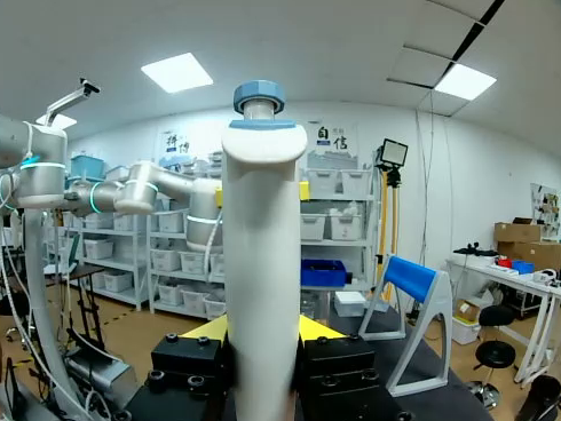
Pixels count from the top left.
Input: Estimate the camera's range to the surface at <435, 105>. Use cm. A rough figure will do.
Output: 245
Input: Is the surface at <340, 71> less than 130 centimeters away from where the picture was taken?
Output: No.
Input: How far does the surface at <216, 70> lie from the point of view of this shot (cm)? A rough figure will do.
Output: 213
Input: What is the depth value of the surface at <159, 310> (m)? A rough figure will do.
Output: 2.43
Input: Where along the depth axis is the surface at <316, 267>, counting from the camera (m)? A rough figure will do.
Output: 2.50
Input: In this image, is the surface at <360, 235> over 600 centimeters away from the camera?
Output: No.
